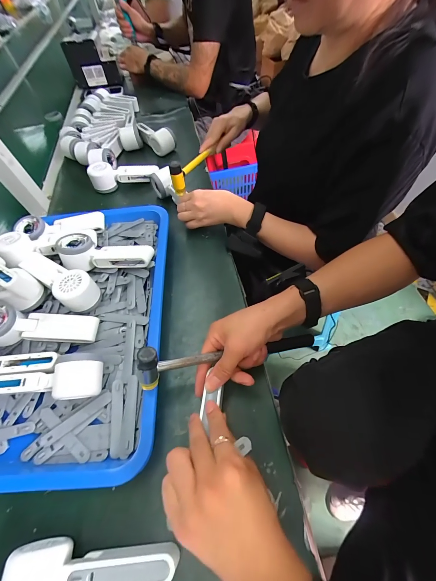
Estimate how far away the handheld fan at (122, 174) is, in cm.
60.8
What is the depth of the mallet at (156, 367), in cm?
33.1
